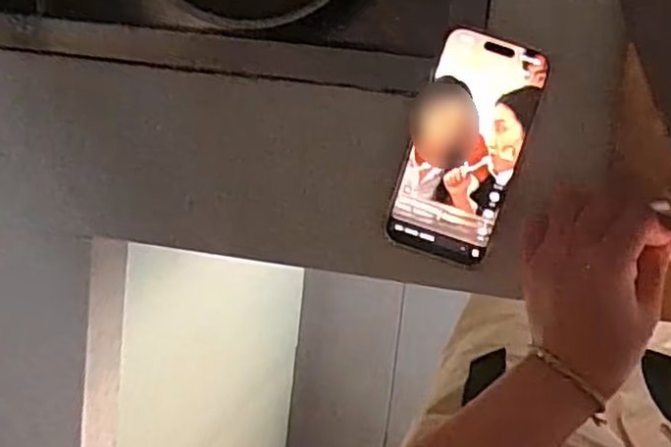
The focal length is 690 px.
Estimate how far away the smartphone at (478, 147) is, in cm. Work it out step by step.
Edges: (498, 37), (426, 253)
Real size parallel to the image plane ≈ 14.8 cm
Size in pixels = √((498 - 426)² + (253 - 37)²) = 228 px
Distance = focal length · real size / size in pixels = 690 · 14.8 / 228 = 44.8 cm
